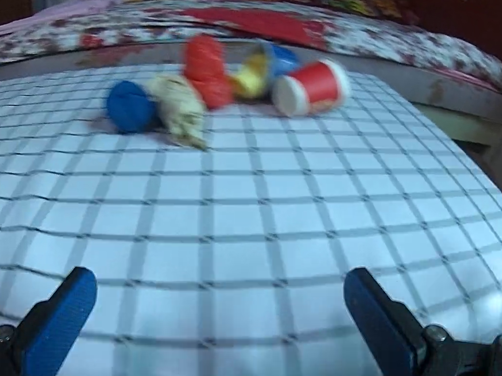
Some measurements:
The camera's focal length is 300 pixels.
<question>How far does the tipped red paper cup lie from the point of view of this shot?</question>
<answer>12.7 in.</answer>
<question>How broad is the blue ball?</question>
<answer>2.0 in.</answer>
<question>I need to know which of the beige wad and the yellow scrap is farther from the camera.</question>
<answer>The yellow scrap.</answer>
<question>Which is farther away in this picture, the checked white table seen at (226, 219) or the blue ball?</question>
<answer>The blue ball.</answer>
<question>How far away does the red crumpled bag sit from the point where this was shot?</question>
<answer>13.1 in.</answer>
